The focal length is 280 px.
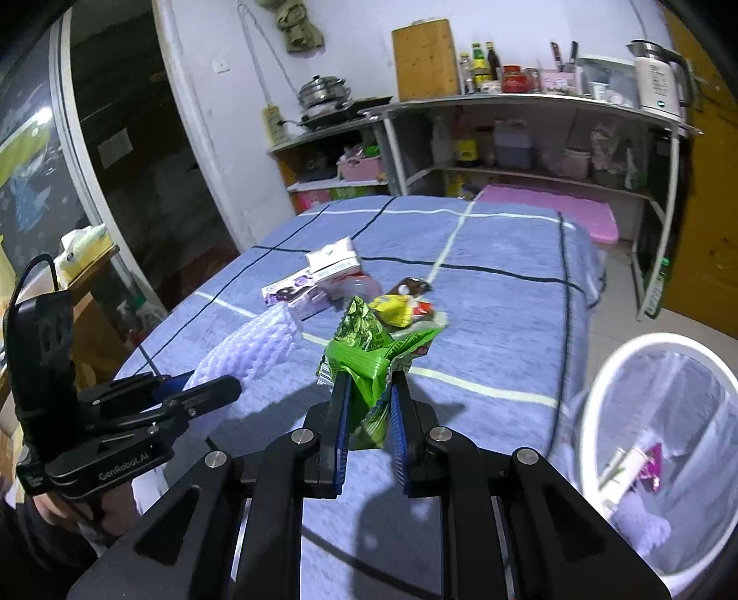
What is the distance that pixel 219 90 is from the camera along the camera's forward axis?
940mm

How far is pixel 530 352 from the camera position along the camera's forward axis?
0.686 feet

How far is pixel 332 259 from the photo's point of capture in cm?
27.9

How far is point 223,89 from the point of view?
95.0 centimetres

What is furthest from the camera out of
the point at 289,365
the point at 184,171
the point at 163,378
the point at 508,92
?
the point at 184,171

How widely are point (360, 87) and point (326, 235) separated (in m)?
1.301

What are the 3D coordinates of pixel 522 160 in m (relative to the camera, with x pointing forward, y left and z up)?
(0.896, -0.622, 0.602)

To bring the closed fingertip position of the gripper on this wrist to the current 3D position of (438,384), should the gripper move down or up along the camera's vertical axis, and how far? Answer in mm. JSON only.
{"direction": "down", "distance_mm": 22}

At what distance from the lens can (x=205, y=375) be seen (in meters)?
0.159

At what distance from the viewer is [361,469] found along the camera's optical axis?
0.177 m

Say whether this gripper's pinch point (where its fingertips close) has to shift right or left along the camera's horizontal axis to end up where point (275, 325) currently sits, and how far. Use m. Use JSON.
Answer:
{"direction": "left", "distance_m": 0.057}

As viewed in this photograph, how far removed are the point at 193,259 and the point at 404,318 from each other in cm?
294.6

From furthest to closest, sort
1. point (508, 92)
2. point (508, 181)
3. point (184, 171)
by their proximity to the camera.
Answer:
point (184, 171) → point (508, 181) → point (508, 92)

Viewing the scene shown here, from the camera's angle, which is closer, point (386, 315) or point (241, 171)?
point (386, 315)

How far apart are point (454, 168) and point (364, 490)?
4.135ft

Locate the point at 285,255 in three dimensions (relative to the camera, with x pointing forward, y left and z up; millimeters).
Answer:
(483, 145, 99)

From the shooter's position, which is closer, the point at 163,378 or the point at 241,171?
the point at 163,378

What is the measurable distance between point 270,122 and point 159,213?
224.3 centimetres

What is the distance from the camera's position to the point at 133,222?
2.231m

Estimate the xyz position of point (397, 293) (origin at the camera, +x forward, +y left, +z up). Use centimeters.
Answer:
(29.3, -3.1, 1.8)

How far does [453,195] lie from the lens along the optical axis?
124.9cm

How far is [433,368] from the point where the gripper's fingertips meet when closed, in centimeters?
11.4

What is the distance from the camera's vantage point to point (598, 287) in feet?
1.229

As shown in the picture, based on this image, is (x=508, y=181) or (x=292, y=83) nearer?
(x=508, y=181)

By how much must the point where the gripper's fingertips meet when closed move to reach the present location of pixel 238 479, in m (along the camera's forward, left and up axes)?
(-0.068, 0.036, -0.009)

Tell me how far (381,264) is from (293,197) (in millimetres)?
1303

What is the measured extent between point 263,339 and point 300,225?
0.473 m
